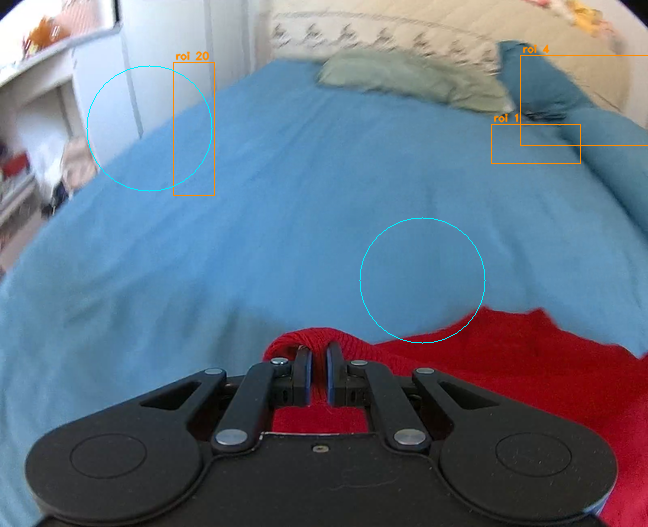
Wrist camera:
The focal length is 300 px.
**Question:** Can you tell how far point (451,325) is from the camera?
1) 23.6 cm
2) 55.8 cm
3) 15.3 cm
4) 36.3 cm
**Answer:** 1

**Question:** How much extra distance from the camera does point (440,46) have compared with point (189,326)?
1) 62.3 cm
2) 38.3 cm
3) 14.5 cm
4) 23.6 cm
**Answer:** 1

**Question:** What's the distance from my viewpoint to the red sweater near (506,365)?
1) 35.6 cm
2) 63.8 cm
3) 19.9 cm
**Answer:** 3

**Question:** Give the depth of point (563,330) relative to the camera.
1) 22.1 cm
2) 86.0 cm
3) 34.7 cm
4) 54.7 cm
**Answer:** 1

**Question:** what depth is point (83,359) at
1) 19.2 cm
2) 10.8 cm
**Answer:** 1

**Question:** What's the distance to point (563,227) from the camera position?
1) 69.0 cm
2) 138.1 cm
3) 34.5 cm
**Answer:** 3

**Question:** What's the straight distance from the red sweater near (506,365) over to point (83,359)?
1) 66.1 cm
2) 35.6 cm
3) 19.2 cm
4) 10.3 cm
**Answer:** 2

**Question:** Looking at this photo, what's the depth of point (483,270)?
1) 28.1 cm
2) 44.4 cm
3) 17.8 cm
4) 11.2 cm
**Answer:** 1

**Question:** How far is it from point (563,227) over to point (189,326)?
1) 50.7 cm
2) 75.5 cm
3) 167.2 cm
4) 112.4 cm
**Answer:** 1

